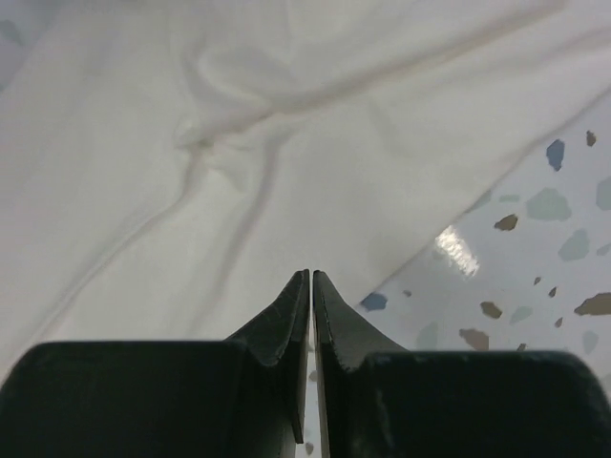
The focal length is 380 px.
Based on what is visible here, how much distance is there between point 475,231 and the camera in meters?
0.211

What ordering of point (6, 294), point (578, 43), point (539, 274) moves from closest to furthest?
point (578, 43), point (539, 274), point (6, 294)

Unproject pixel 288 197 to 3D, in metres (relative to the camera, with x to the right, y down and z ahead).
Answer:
(-0.014, -0.022, 0.216)

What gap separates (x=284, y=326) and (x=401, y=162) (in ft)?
0.470

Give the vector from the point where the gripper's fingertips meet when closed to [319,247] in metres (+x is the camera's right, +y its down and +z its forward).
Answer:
(0.005, -0.010, 0.072)

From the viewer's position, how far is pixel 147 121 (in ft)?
0.700

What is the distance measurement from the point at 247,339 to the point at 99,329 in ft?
0.710

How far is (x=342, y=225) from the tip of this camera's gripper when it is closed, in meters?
0.074

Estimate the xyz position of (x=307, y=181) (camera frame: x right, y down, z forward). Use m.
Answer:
(-0.003, -0.030, 0.213)

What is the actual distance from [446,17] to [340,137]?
0.259ft

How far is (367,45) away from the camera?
19.4cm

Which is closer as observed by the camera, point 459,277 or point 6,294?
point 459,277

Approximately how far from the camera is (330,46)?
195 mm

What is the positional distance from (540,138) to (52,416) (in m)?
0.228

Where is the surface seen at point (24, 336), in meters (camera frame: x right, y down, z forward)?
(-0.199, 0.070, 0.256)

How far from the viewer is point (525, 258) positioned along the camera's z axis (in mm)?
212

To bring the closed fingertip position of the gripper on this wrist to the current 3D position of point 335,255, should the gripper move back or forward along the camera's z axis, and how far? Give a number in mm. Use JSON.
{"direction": "forward", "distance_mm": 72}

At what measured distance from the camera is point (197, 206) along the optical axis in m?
0.223

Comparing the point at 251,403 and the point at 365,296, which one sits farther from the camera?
the point at 365,296

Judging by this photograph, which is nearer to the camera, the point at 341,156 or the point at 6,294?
the point at 341,156

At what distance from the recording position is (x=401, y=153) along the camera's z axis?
0.671 feet

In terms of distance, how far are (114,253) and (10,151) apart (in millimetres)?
86

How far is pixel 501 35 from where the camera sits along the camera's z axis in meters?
0.187

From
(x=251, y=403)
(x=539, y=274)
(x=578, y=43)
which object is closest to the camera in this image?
(x=251, y=403)

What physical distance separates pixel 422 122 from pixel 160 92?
5.72 inches

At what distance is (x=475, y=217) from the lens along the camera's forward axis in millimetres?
209

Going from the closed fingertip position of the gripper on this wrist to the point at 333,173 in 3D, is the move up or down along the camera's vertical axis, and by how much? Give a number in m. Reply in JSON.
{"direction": "up", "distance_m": 0.052}
